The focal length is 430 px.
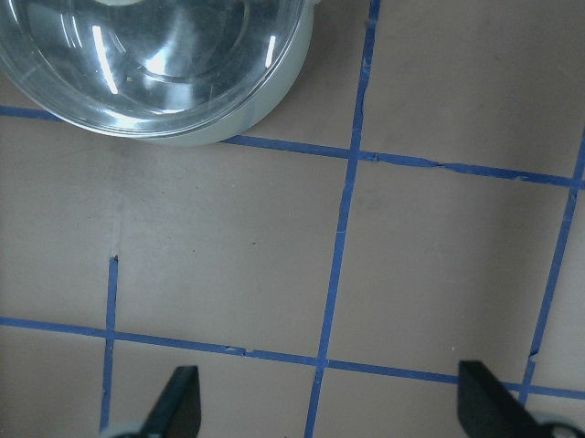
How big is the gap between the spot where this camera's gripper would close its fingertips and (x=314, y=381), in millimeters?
355

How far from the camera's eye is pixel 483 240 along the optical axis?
457 millimetres

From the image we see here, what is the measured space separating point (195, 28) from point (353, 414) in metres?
0.448

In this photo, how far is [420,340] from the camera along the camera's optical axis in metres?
0.478

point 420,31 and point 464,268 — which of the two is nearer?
point 420,31

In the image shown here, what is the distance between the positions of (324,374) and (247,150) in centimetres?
26.9

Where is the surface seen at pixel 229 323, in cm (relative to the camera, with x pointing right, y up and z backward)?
(-7.3, -11.8, -48.1)

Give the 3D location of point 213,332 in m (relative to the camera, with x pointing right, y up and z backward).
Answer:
(-0.092, -0.129, -0.484)

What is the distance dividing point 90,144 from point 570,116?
0.501 m

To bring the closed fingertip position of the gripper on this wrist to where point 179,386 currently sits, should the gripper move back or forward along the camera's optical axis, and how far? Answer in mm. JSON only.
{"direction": "back", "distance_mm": 32}

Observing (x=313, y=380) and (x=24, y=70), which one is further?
(x=313, y=380)

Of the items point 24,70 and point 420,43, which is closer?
point 24,70

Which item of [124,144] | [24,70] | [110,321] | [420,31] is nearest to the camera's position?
[24,70]

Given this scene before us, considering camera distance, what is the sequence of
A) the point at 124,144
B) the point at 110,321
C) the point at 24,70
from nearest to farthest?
1. the point at 24,70
2. the point at 124,144
3. the point at 110,321

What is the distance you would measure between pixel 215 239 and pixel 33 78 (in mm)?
224

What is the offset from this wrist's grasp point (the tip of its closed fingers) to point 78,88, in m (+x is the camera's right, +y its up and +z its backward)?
(-0.183, 0.161, -0.175)

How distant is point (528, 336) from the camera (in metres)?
0.474

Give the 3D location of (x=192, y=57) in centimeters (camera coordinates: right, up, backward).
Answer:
(-9.5, 15.1, -39.7)

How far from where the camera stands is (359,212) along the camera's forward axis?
45.5 centimetres

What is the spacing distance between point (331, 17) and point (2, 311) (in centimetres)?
48.8

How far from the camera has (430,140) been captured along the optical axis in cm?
44.0

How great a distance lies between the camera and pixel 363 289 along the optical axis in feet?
1.542

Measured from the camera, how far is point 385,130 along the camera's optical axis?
440 millimetres

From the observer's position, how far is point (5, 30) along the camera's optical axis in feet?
1.020

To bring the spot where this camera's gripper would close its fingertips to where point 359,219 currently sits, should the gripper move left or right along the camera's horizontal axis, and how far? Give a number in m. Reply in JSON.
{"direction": "right", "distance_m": 0.058}

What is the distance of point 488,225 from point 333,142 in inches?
7.42

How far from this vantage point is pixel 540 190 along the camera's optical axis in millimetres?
446
